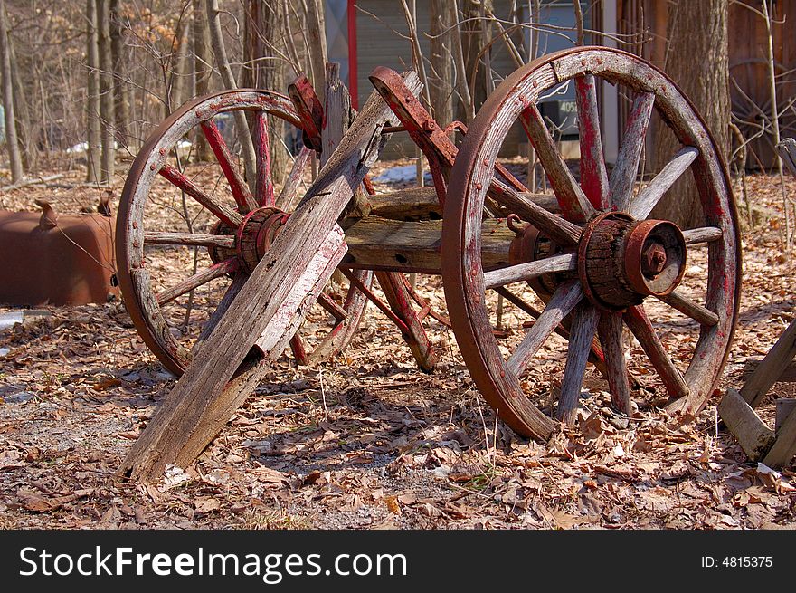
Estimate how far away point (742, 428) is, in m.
3.574
